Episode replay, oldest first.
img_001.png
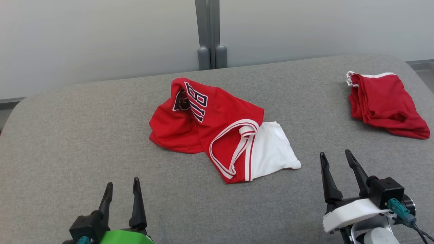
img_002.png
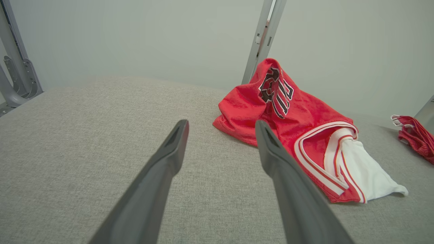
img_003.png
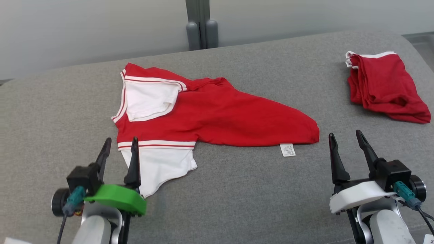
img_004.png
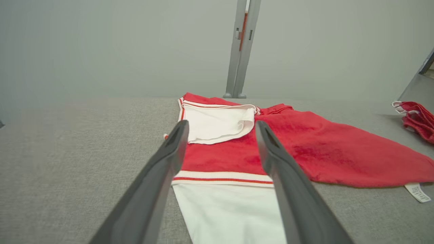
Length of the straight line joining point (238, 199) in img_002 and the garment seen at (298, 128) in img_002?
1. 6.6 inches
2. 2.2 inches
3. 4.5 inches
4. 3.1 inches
1
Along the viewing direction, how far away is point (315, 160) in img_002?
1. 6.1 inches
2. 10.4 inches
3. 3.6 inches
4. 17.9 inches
2
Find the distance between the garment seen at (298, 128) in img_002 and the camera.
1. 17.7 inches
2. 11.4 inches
2
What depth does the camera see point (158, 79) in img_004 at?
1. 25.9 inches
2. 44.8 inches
1
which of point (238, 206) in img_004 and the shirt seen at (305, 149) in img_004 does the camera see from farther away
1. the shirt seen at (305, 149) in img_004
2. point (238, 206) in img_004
1
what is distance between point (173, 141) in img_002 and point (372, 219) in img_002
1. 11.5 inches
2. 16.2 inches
1
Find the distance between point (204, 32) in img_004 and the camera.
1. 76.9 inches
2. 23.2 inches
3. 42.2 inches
2
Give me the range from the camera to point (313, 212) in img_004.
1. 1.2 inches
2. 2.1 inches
2
